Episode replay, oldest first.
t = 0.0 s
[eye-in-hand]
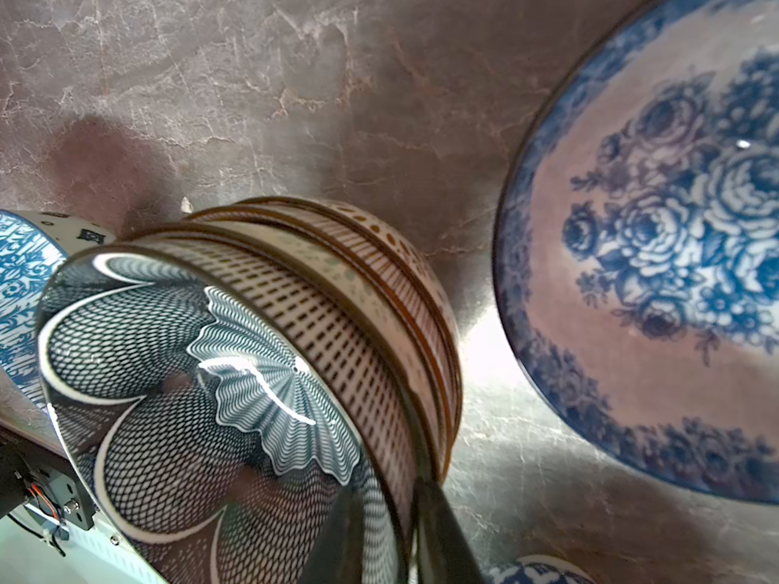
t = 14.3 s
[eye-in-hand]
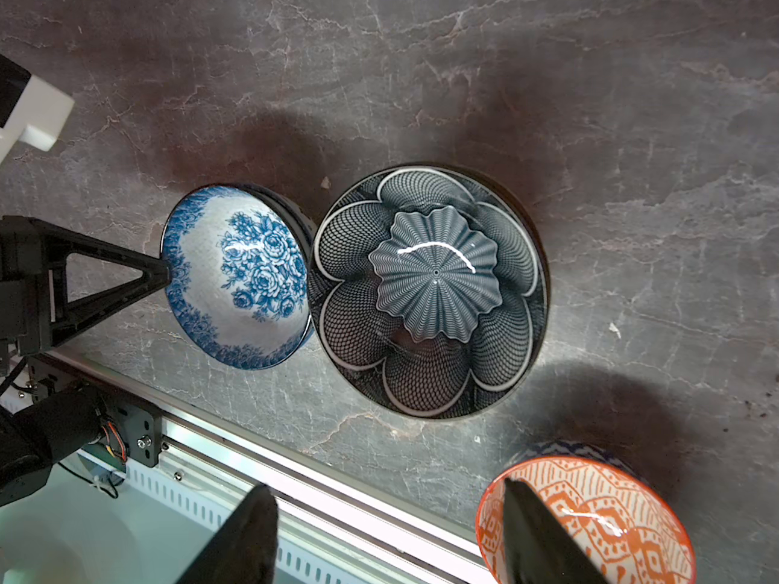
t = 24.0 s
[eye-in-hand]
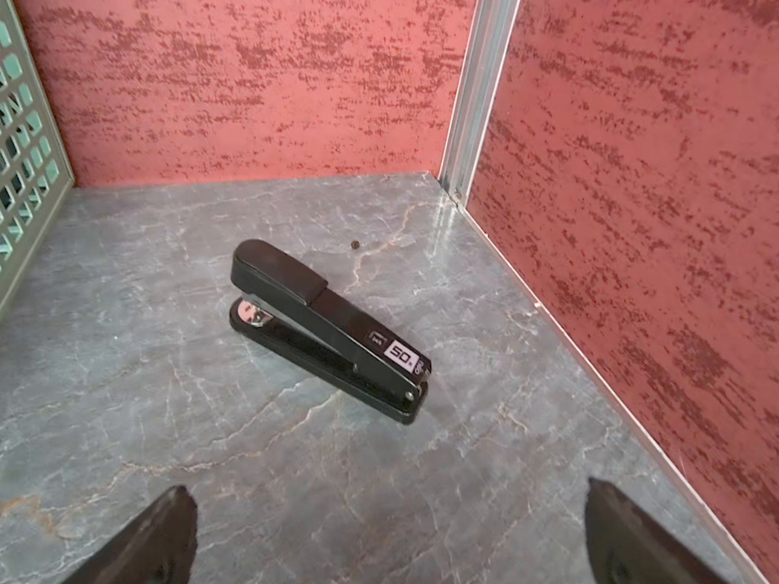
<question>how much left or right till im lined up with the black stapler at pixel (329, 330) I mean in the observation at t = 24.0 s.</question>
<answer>36 millimetres left.</answer>
